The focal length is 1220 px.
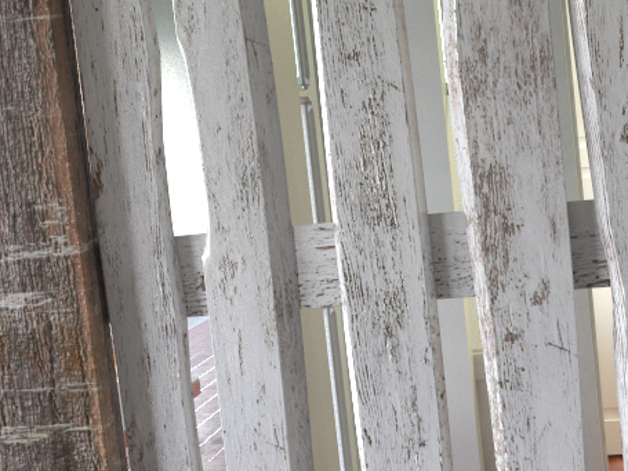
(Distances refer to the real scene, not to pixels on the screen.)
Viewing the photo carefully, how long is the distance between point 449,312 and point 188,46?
236cm

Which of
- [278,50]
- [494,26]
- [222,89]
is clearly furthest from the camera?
[278,50]

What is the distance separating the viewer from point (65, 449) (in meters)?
1.79

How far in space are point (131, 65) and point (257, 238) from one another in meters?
0.30

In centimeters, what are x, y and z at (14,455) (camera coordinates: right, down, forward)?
(-44, 32, 181)

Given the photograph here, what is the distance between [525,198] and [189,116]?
8.86 m

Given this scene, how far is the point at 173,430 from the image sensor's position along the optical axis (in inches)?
70.3

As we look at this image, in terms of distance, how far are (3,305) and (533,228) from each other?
768mm

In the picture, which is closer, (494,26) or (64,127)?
(494,26)

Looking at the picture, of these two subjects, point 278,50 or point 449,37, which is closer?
point 449,37

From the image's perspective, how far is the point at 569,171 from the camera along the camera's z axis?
3889 millimetres

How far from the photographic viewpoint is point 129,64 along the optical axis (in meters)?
1.74

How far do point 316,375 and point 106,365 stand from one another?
43cm

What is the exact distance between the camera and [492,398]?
5.52 ft

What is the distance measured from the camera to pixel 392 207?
1673 mm

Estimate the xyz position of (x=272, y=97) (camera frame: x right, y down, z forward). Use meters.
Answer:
(-0.06, -0.19, 1.71)

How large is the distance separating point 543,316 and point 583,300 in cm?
236

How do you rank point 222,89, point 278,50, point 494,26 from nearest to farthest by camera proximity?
point 494,26 < point 222,89 < point 278,50

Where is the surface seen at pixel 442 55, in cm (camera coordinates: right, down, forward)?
(41, -58, 393)

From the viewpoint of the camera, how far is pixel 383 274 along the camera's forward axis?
1.69 m

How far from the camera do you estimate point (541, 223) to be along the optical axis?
1.62 metres

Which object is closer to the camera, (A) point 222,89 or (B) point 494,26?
(B) point 494,26

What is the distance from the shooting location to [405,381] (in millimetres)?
1697
